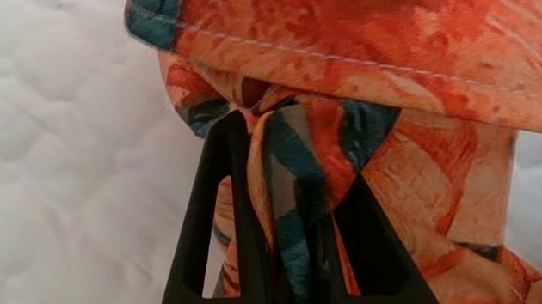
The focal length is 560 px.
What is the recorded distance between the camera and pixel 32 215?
40.1cm

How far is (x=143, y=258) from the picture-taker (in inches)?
15.94

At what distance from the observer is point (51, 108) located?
1.404ft

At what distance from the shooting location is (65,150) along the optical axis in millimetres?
420

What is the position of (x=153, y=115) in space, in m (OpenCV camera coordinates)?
(-0.095, -0.029, 0.442)

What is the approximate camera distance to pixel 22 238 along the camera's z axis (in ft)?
1.29

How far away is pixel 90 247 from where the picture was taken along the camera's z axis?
40.0 cm

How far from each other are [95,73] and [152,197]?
115 mm

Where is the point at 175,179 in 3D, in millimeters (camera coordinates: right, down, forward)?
(-75, 22, 427)

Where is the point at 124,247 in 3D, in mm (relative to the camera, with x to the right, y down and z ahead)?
(-109, 71, 404)

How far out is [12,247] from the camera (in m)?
0.39

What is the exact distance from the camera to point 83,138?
0.42 m

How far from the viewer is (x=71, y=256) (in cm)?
39.6
